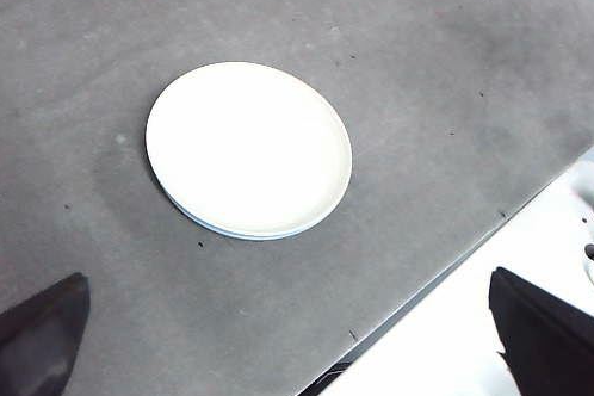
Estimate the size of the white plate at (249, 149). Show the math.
Physical size ≈ 20.7 cm
Edge pixels: (152, 112), (345, 189)
Size in the image = sqrt((345 - 152)^2 + (189 - 112)^2) = 208 px
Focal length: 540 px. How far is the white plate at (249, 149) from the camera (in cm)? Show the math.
Depth = focal length * physical size / size in the image = 540 * 20.7 / 208 = 53.7 cm
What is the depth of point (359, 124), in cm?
60.1
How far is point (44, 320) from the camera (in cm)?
10.3
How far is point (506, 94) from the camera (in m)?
0.671
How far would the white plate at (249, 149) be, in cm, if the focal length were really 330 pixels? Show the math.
Depth = focal length * physical size / size in the image = 330 * 20.7 / 208 = 32.8 cm
